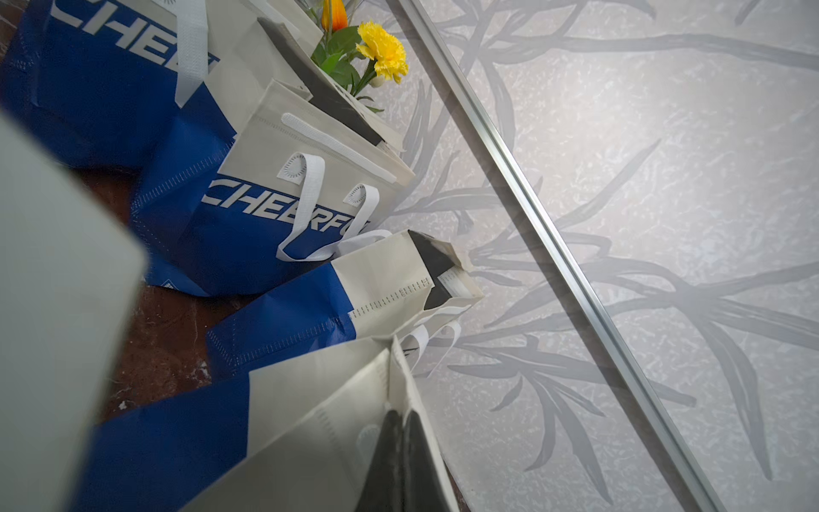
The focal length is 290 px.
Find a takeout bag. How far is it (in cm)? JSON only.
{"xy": [399, 286], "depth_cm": 25.9}
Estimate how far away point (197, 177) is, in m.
0.255
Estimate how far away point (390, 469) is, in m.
0.068
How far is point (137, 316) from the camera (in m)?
0.293
